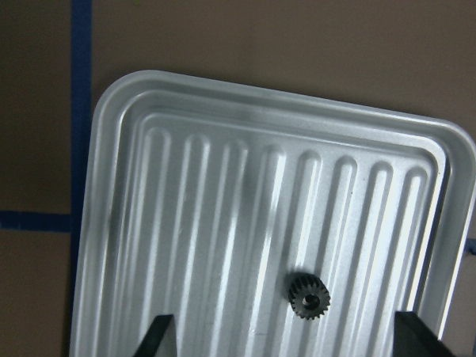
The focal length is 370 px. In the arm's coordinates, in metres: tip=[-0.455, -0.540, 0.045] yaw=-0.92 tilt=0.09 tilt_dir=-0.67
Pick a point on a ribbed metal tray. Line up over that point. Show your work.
Ribbed metal tray: at (227, 187)
Going straight down, the gripper lands at: (269, 286)
Offset right in the picture ≈ -0.022 m
Offset up in the picture ≈ 0.056 m
Picture right, in the arm's axes = (cos(yaw), sin(yaw)) = (cos(-0.92), sin(-0.92)) = (0.606, -0.796)
Picture up, in the arm's axes = (-sin(yaw), cos(yaw)) = (0.796, 0.606)
Move = offset right · picture right + offset up · picture up = -0.022 · (0.606, -0.796) + 0.056 · (0.796, 0.606) = (0.031, 0.051) m
Target = tip + move = (-0.455, -0.540) + (0.031, 0.051) = (-0.424, -0.489) m
Distance to move = √(0.031² + 0.051²) = 0.060 m
Lined up before moving (within 0.02 m)? 0.060 ≥ 0.02, so no
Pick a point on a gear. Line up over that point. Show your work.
Gear: at (309, 294)
Going straight down, the gripper lands at: (269, 286)
Offset right in the picture ≈ 0.020 m
Offset up in the picture ≈ -0.003 m
Picture right, in the arm's axes = (cos(yaw), sin(yaw)) = (cos(-0.92), sin(-0.92)) = (0.606, -0.796)
Picture up, in the arm's axes = (-sin(yaw), cos(yaw)) = (0.796, 0.606)
Move = offset right · picture right + offset up · picture up = 0.020 · (0.606, -0.796) + (-0.003) · (0.796, 0.606) = (0.010, -0.018) m
Target = tip + move = (-0.455, -0.540) + (0.010, -0.018) = (-0.445, -0.558) m
Distance to move = √(0.010² + (-0.018)²) = 0.021 m
Lined up before moving (within 0.02 m)? 0.021 ≥ 0.02, so no
